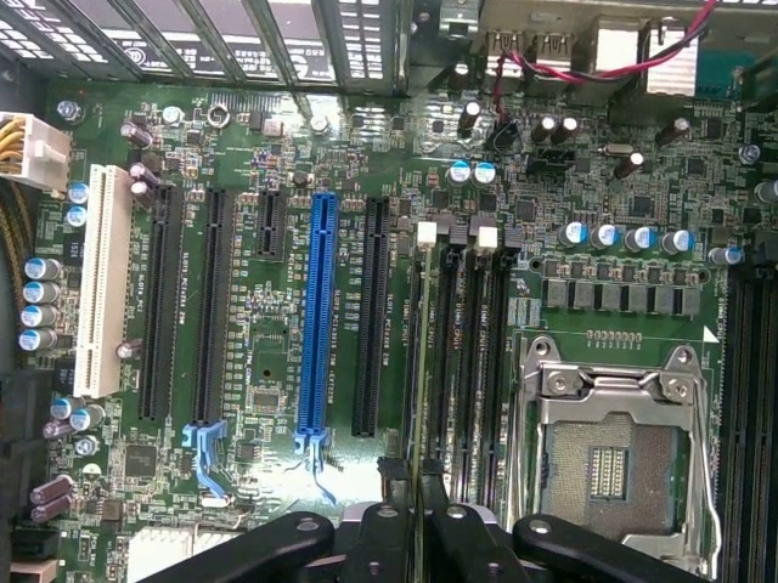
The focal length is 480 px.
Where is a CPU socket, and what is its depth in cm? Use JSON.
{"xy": [608, 456], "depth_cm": 18.3}
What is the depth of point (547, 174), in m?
0.189
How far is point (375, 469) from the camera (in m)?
0.186
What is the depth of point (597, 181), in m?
0.188
